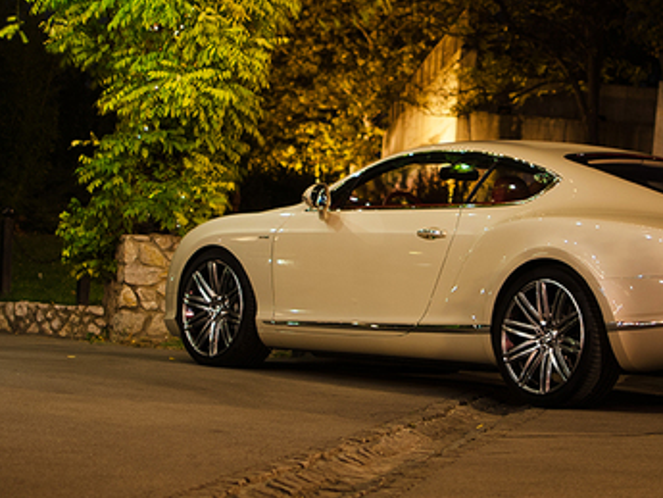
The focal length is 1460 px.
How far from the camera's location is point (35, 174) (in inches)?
1180

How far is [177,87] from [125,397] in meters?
5.19

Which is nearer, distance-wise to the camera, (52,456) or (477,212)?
(52,456)

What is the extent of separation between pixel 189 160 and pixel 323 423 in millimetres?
6632

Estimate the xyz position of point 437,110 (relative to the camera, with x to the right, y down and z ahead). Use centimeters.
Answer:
(208, -273, 2884)

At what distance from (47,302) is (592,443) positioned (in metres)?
9.94

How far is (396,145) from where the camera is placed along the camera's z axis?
34.3 meters

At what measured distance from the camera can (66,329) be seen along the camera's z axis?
14.8m

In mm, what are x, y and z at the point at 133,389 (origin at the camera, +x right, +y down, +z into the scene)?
(-1189, 844, 8834)

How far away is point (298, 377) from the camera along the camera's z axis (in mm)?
10000

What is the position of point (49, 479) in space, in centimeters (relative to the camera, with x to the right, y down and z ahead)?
(-108, 89, 565)

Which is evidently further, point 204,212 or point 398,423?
point 204,212

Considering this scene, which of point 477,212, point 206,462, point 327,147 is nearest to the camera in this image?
point 206,462

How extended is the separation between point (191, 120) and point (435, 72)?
675 inches

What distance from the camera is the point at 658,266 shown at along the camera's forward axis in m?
7.74

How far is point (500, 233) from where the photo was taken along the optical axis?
341 inches

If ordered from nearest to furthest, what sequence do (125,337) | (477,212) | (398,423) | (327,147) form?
(398,423)
(477,212)
(125,337)
(327,147)

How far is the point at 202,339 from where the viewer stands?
10.8 meters

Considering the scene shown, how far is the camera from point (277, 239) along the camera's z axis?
10.2 metres

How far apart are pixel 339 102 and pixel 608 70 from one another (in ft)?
21.8

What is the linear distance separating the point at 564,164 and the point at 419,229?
1031mm

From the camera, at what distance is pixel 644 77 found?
122ft

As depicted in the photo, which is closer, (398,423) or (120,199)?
(398,423)
